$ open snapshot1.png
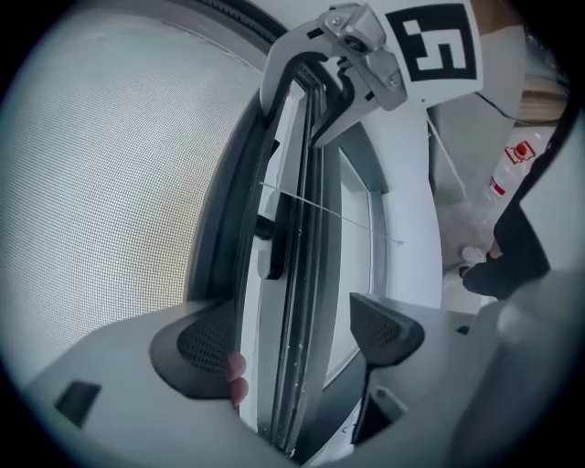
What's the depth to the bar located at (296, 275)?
15.5 centimeters
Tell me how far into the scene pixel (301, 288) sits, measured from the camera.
15.3 centimeters
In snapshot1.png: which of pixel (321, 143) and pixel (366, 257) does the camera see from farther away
pixel (366, 257)
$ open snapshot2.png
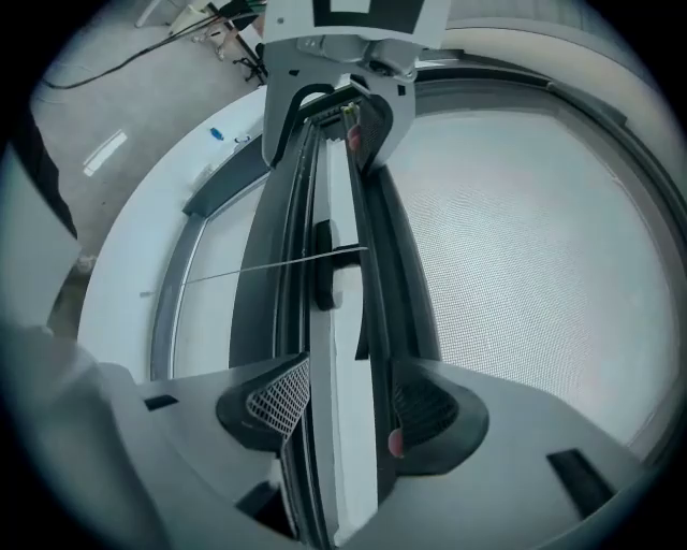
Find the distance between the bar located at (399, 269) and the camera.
12.4 centimeters
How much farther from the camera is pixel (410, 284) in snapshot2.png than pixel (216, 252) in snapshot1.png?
4.0 centimeters
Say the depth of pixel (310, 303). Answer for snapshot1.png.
14.6 centimeters
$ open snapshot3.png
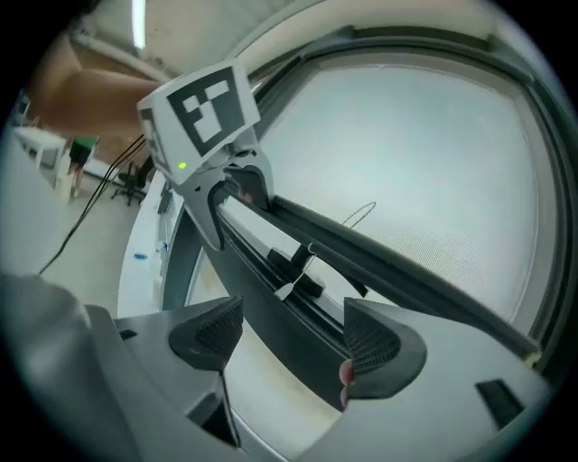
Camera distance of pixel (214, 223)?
14.9 centimeters
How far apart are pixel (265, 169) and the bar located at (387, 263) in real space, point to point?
18.6 centimeters
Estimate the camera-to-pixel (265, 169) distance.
17.4 centimeters
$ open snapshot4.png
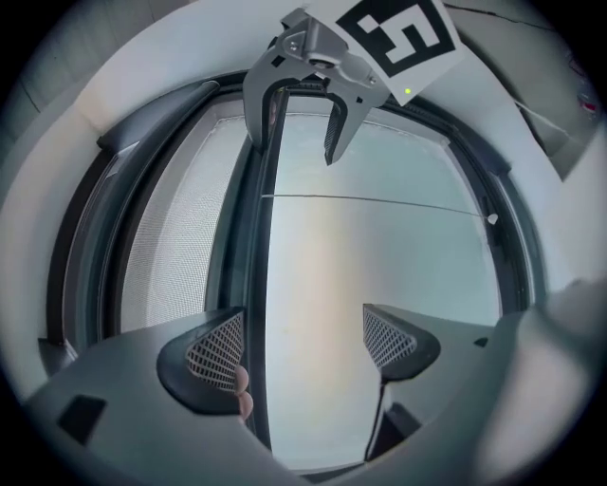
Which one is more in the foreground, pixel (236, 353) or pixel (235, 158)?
pixel (236, 353)
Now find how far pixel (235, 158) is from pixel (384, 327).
33.3 centimeters
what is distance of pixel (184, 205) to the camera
20.9 centimeters
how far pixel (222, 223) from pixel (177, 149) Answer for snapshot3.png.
27.3 centimeters
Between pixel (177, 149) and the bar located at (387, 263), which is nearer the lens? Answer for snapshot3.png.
pixel (177, 149)
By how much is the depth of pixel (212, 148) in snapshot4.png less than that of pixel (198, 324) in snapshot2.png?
14.8 centimeters
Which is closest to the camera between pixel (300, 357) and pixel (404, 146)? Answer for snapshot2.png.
pixel (300, 357)
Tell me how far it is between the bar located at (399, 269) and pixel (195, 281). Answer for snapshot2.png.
71.6 centimeters
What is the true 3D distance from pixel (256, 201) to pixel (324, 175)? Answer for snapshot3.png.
15.4 centimeters
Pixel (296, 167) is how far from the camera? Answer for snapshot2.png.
21.8 centimeters
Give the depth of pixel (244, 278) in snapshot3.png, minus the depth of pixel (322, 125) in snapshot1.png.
9.1 centimeters
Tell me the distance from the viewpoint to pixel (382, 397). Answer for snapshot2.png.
10.0 centimeters
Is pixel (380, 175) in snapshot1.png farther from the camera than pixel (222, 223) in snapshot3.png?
yes
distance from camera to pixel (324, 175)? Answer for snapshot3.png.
27.0 centimeters
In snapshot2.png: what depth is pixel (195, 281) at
48.6 centimeters
